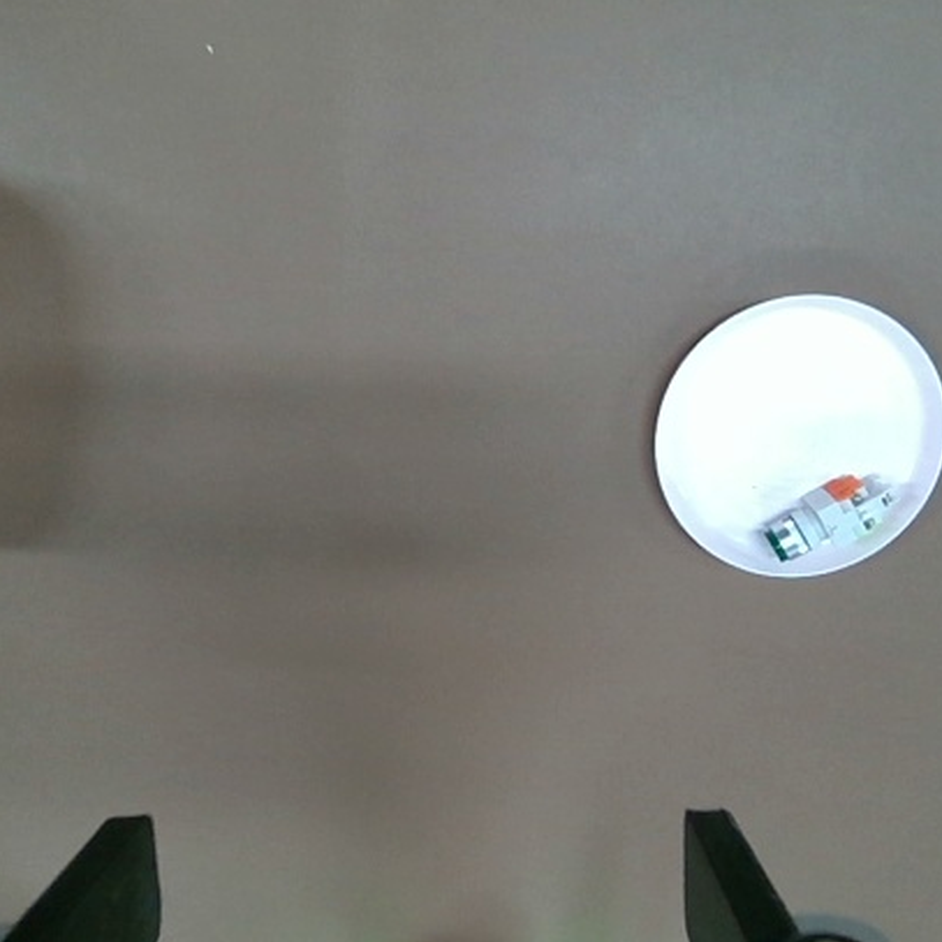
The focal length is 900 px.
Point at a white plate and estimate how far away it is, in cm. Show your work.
Location: (811, 389)
Endpoints: (801, 297), (801, 575)
Size in the image = 575 - 297 = 278 px
Real size ≈ 18.1 cm
Distance from the camera = focal length · real size / size in the image = 900 · 18.1 / 278 = 58.6 cm
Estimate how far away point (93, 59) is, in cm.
55.8
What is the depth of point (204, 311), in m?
0.59
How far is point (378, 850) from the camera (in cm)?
69.8
